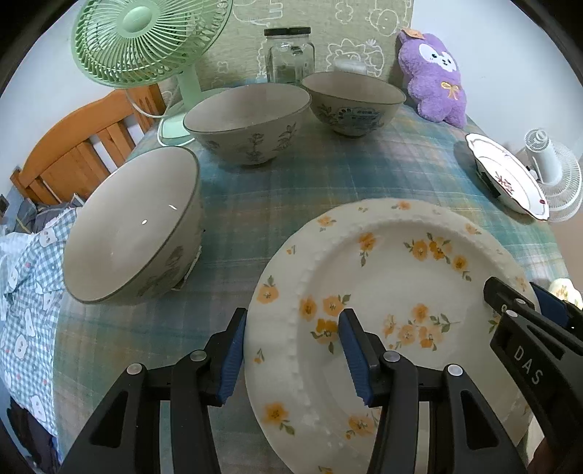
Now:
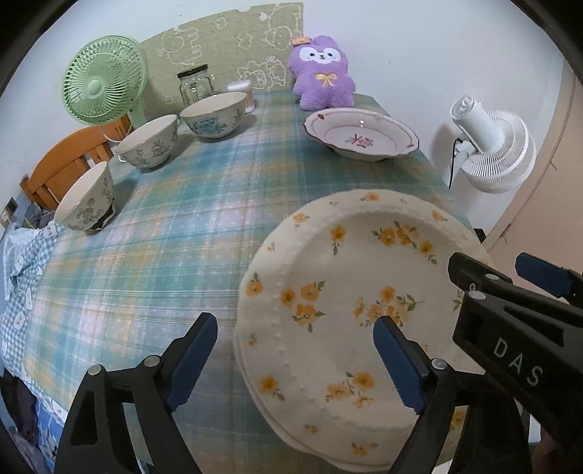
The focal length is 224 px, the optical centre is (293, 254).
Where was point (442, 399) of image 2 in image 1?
on the gripper
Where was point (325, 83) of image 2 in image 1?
[450, 94]
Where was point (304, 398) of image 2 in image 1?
moved
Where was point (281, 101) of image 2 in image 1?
hidden
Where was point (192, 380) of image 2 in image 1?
on the gripper
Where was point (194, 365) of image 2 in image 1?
on the gripper
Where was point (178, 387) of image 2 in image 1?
on the gripper
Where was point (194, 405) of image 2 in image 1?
out of view
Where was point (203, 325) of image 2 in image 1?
on the gripper
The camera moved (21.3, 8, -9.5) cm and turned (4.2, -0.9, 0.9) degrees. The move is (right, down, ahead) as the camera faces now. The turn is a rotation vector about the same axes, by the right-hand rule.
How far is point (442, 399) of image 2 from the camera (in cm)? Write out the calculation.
In image 1: it moves with the camera, so can't triangulate
Depth ~ 4.8 cm
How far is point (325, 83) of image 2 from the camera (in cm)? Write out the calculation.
In image 1: (450, 94)
Lens distortion: too large to triangulate
Depth ~ 35.6 cm
